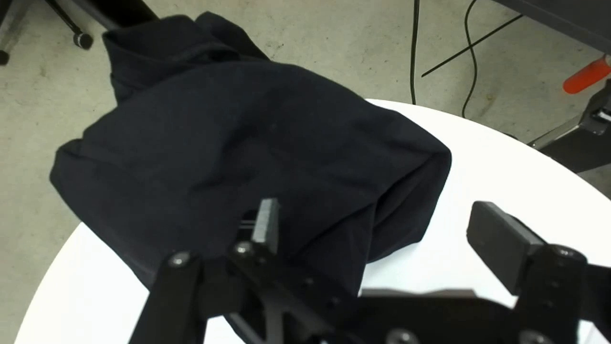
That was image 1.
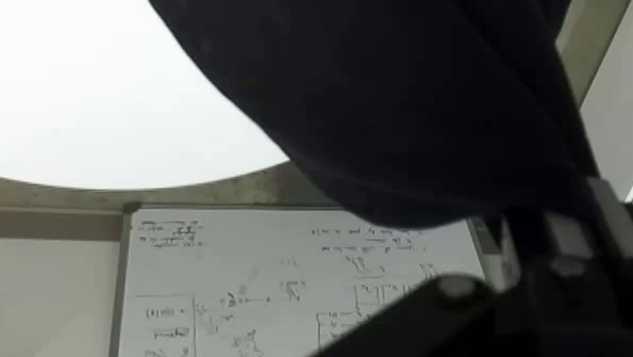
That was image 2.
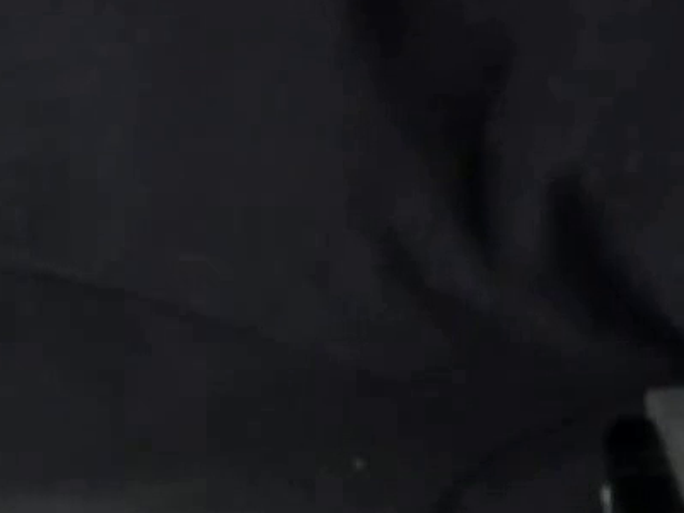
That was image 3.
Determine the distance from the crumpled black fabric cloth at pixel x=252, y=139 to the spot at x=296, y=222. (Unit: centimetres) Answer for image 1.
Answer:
5.4 cm
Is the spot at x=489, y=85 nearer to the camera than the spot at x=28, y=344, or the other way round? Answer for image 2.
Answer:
the spot at x=489, y=85
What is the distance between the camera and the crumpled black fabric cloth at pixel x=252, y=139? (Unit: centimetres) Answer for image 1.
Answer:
20.0 cm
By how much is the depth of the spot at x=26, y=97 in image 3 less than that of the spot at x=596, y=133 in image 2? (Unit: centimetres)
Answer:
161.0 cm
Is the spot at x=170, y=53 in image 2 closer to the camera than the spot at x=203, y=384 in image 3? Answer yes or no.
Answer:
no
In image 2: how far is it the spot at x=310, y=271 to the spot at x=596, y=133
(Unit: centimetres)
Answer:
78.3 cm
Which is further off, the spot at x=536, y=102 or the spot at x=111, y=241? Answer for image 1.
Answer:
the spot at x=536, y=102
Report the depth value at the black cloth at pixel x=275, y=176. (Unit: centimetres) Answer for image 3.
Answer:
17.0 cm
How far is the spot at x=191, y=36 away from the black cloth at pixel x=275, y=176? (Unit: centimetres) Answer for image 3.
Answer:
2.2 cm
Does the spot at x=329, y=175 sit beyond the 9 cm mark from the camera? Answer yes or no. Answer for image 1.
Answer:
yes
